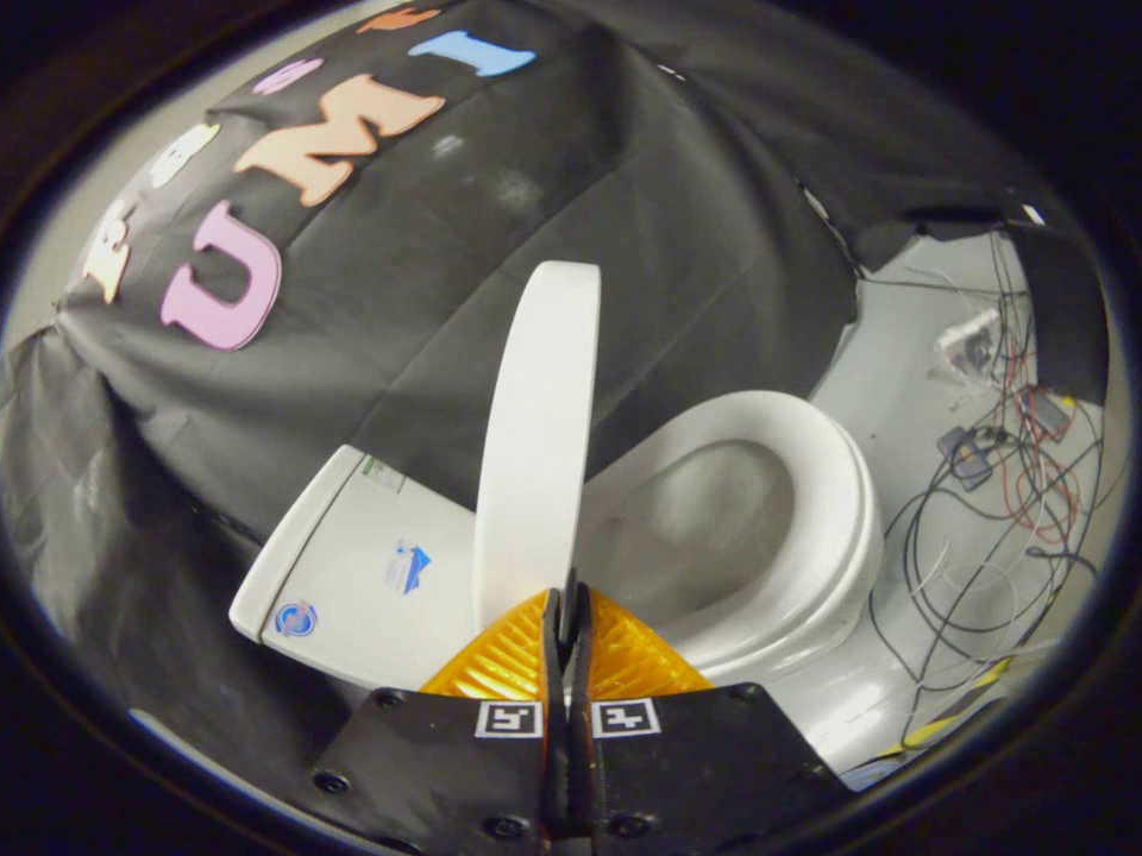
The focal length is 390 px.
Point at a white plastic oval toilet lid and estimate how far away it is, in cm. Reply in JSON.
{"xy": [544, 388], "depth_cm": 13.2}
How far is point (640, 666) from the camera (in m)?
0.086
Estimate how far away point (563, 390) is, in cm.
13.2
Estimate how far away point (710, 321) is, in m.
0.711
